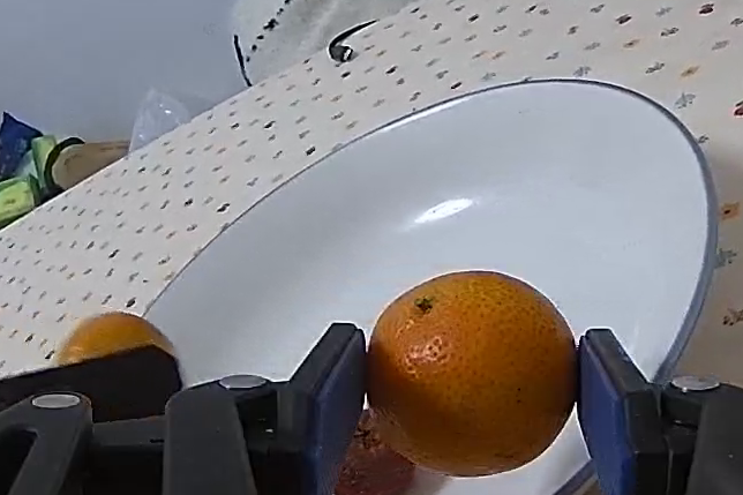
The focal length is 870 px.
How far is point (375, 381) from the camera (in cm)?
13.3
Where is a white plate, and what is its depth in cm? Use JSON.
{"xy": [569, 185], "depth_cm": 26.5}
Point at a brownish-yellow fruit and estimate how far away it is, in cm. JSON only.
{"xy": [473, 362], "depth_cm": 12.6}
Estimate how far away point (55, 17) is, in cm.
180.6
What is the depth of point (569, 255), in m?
0.249
